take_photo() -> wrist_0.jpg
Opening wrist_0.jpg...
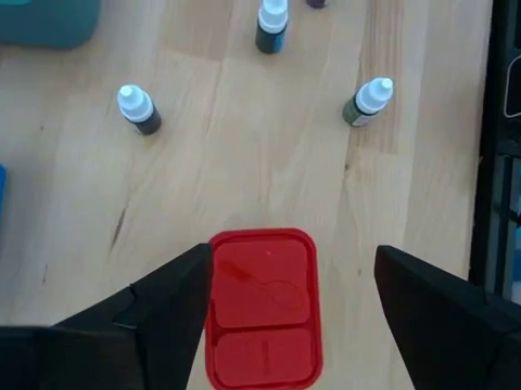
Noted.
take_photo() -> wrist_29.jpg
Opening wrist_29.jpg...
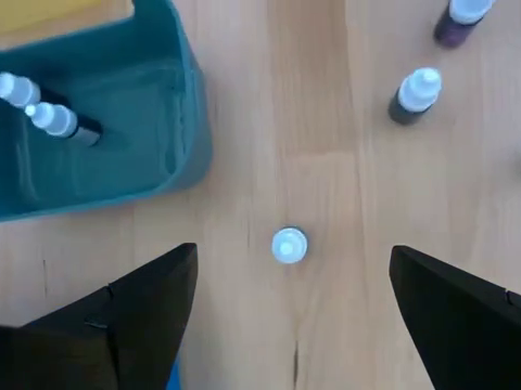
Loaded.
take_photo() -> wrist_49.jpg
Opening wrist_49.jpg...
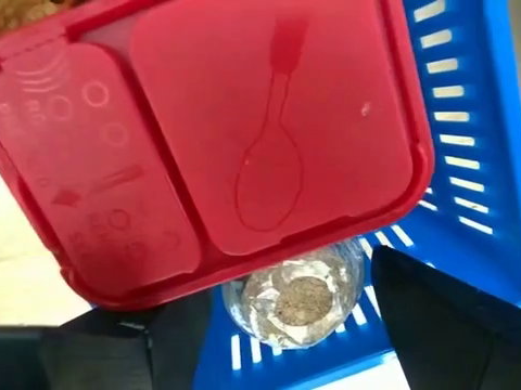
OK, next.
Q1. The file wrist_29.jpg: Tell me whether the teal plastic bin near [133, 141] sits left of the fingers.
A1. Yes

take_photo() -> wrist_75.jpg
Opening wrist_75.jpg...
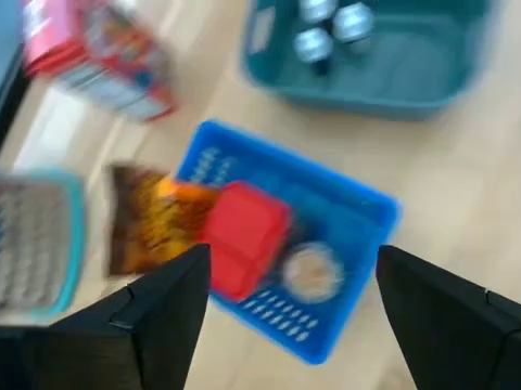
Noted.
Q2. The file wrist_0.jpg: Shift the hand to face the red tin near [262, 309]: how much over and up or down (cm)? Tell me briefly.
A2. About 0.9 centimeters left and 3.5 centimeters down.

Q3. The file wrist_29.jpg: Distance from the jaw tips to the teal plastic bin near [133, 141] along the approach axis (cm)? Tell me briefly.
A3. Around 12.9 centimeters forward.

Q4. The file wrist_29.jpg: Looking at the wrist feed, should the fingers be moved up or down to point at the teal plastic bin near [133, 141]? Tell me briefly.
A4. Up, in the image.

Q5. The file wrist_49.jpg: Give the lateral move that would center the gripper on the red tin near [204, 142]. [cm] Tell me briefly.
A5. 1.8 centimeters left, approximately.

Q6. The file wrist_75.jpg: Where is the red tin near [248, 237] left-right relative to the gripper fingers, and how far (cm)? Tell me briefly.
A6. My estimate is 1.8 centimeters left.

